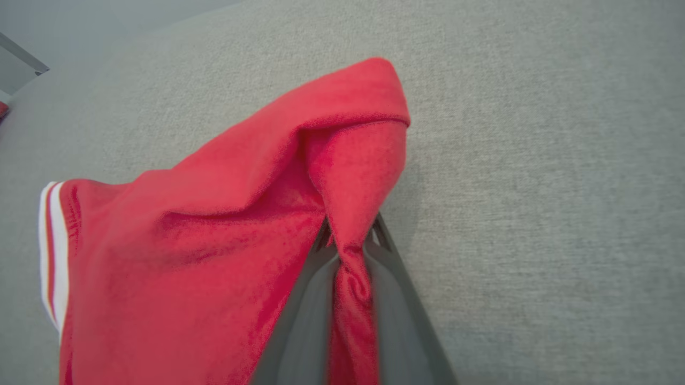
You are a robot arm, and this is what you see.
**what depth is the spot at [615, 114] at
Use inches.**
~5.1 inches

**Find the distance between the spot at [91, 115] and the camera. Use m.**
~0.255 meters

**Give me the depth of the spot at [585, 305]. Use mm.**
~102 millimeters

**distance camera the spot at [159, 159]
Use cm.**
~19.5 centimeters

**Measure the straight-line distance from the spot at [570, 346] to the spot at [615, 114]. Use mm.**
~118 millimeters

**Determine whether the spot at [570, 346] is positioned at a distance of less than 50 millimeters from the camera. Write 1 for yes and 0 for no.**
0

